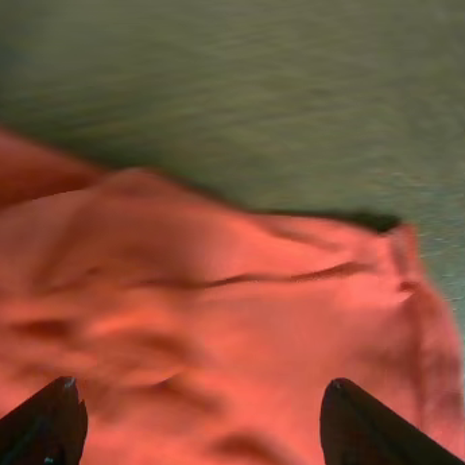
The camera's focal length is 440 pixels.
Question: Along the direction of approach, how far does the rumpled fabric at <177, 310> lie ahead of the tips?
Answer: 80 millimeters

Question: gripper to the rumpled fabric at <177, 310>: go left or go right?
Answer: Left

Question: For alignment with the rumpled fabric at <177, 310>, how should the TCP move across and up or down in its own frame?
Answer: Left: 10 millimeters, down: 29 millimeters

